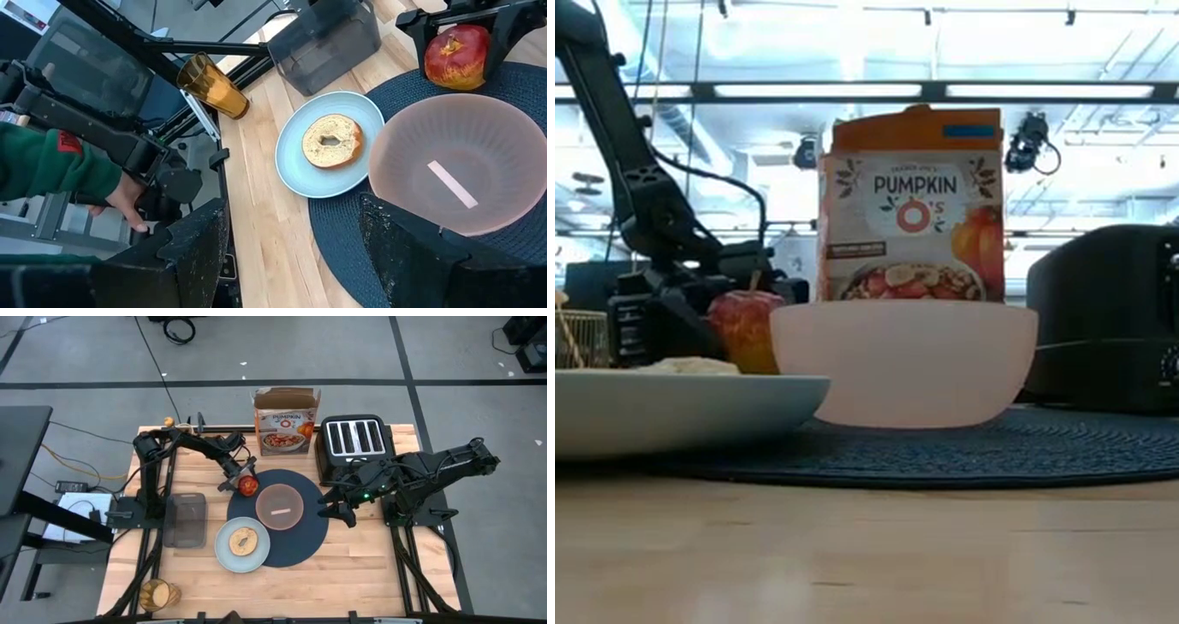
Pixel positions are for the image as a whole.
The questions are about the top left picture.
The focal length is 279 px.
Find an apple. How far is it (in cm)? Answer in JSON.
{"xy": [458, 56], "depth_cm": 33.8}
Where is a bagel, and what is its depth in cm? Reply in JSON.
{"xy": [332, 139], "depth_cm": 46.6}
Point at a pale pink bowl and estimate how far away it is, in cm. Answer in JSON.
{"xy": [466, 163], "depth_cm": 34.9}
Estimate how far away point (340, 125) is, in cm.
45.6
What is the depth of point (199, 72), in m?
0.60
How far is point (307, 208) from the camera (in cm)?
46.0
